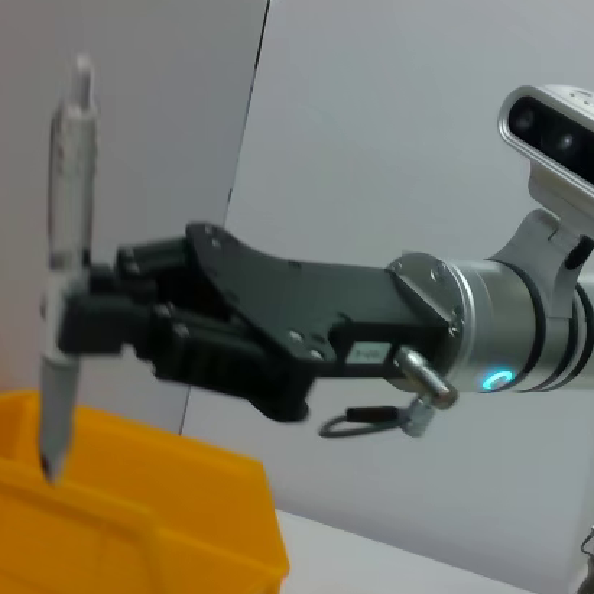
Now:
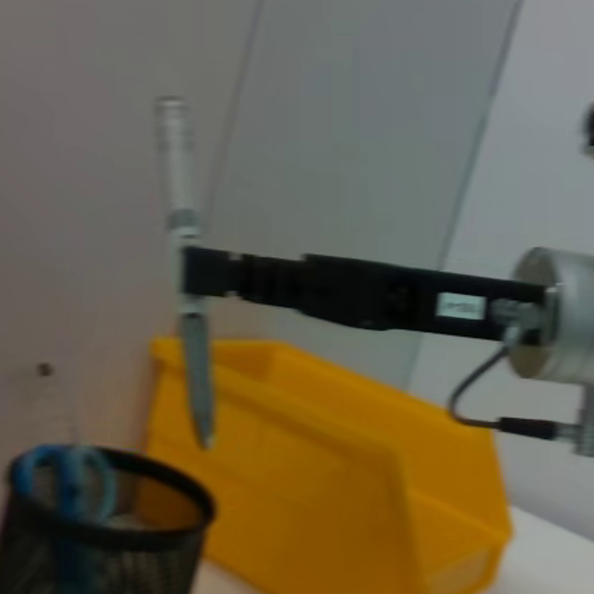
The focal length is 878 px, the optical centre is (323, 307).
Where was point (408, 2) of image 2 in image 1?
[138, 12]
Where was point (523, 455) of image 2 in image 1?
[308, 464]
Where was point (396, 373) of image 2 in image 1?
[173, 395]
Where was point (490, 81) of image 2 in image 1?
[241, 87]
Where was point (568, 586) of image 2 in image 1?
out of view
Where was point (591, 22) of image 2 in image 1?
[334, 26]
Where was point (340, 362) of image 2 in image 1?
[106, 396]
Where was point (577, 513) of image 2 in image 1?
[363, 514]
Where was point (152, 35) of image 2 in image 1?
out of view
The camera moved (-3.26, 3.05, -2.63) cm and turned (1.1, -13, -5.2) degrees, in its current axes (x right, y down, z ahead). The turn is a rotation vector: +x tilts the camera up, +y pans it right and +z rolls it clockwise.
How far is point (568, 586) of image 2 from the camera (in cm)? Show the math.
Same point in image 1: out of view, so can't triangulate
Depth ~ 68.3 cm
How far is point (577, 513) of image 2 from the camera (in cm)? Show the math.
Same point in image 1: (363, 514)
Lens distortion: small
Without the rotation = (363, 514) rotated by (-1.1, 13, 5.2) degrees = (548, 552)
Shift in y = 552 - 513 = 39 px
Pixels from centre = 552 - 307 = 245 px
Depth = (focal length * move down - pixels from centre * move ahead) / shift = (878 * 3.05 - 245 * (-2.63)) / 39 = (2677.9 - (-644.35)) / 39 = 3322.25 / 39 = 85.2 cm
